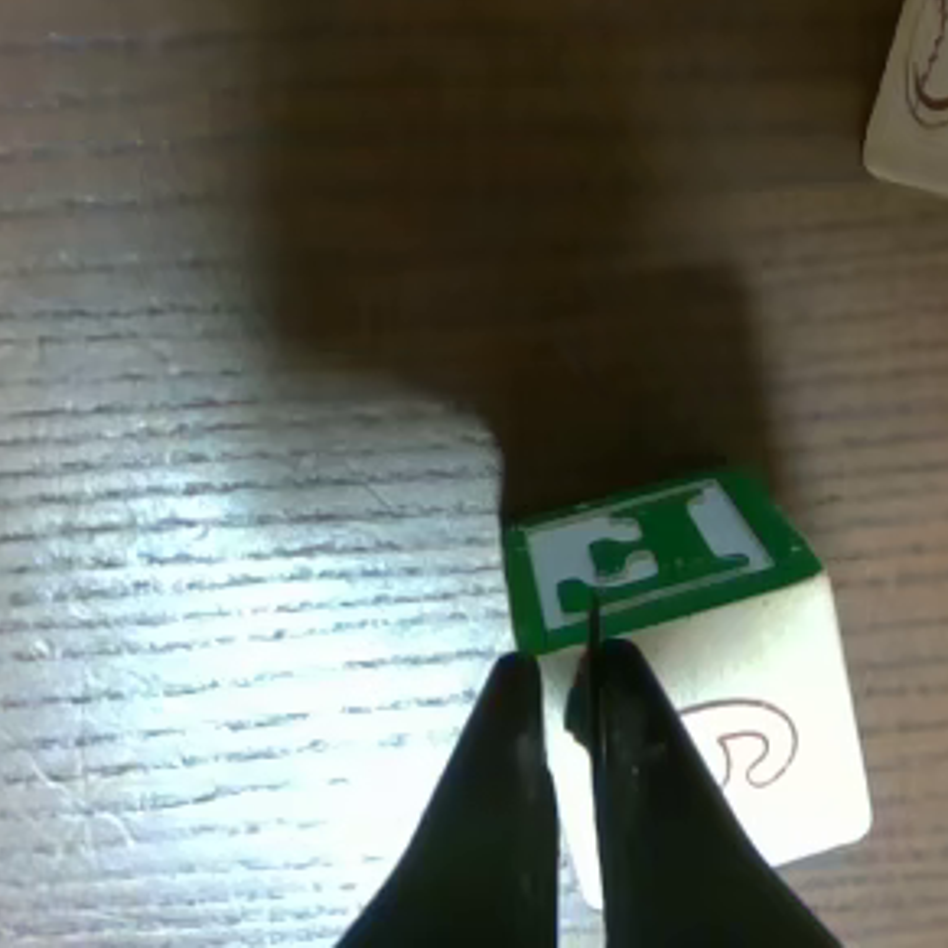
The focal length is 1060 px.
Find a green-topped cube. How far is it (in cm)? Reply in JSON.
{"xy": [666, 552], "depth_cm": 11.0}
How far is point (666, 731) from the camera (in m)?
0.076
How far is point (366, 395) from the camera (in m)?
0.117
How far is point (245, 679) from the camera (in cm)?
12.4
